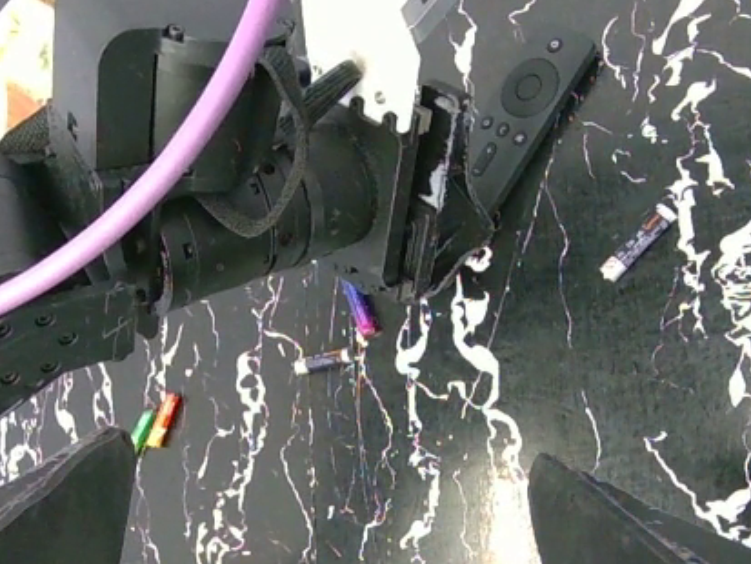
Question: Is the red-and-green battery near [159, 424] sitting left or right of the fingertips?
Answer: left

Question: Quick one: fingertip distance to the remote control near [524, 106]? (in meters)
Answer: 0.31

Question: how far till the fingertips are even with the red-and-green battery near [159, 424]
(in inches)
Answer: 10

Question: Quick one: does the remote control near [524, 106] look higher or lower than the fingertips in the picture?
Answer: higher

